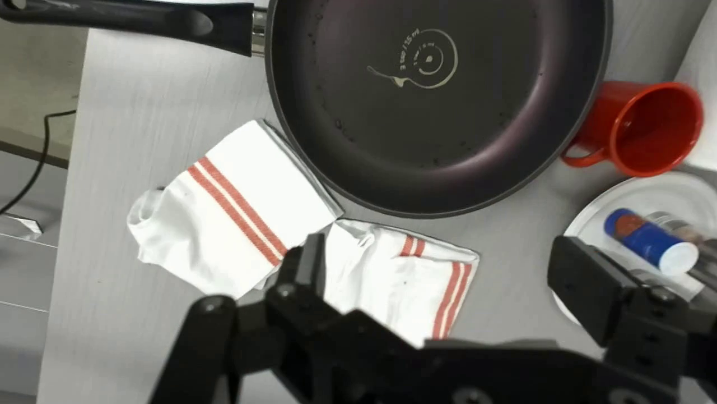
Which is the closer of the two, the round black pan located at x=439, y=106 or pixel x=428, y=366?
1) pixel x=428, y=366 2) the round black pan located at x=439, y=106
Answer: 1
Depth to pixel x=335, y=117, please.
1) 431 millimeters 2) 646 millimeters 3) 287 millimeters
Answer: 1
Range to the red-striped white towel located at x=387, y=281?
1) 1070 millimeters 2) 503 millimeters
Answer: 2
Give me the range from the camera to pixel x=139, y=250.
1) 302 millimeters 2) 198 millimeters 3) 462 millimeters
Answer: 3
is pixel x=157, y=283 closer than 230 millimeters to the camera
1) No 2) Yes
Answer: 1
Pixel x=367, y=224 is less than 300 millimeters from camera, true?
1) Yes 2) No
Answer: 2
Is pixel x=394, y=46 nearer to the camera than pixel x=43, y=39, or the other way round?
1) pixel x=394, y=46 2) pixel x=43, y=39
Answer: 1
